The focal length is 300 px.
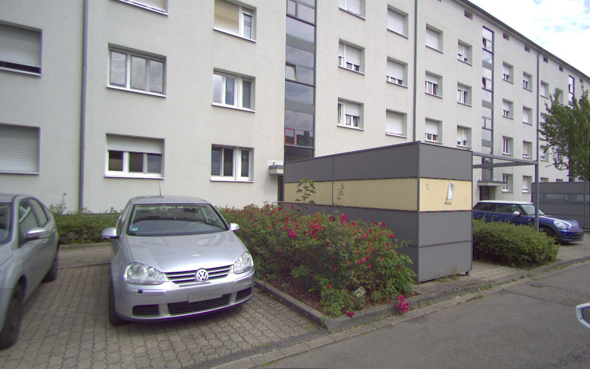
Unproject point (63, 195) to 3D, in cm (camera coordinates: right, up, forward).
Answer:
(-702, -24, 910)

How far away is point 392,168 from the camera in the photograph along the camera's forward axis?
5.35m

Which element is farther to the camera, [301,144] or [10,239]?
[301,144]

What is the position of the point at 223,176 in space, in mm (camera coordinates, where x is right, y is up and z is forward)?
(-2946, 368, 12038)

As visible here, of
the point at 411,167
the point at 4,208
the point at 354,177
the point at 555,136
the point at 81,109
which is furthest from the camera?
the point at 555,136

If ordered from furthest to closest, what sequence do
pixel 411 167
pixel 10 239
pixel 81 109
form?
1. pixel 81 109
2. pixel 411 167
3. pixel 10 239

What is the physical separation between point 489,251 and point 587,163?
1806 cm

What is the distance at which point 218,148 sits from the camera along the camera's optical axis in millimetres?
12029

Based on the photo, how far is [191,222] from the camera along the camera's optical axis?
16.1 feet

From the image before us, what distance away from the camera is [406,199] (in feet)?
16.7

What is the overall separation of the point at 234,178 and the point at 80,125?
5.20m

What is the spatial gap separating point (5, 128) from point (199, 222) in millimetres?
7936

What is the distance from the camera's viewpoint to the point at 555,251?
835cm

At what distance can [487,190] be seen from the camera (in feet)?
75.4

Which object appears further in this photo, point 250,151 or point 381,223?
point 250,151

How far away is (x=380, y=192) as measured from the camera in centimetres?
556

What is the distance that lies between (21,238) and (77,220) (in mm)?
4985

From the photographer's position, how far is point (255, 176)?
12459 mm

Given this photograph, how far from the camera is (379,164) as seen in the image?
561 cm

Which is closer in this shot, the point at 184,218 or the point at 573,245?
the point at 184,218

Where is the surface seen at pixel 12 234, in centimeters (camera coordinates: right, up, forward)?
(-325, -53, 345)

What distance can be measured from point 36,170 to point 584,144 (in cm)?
2669

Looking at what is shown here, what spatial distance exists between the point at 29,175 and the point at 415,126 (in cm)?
1769
